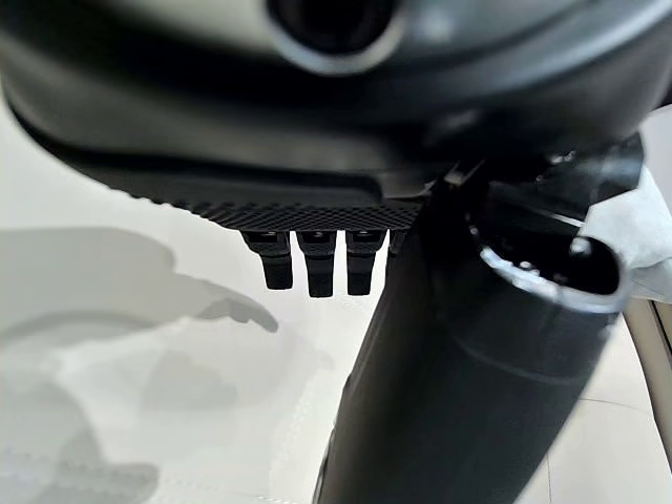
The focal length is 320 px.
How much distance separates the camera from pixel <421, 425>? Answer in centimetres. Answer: 6.5 cm
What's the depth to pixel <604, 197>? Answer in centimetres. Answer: 6.9 cm
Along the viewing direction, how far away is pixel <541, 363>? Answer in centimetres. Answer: 5.2 cm
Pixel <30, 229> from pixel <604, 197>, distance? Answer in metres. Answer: 0.209 m
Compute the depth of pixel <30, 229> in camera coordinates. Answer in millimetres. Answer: 140 mm
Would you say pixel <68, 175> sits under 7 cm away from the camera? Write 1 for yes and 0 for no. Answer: 0
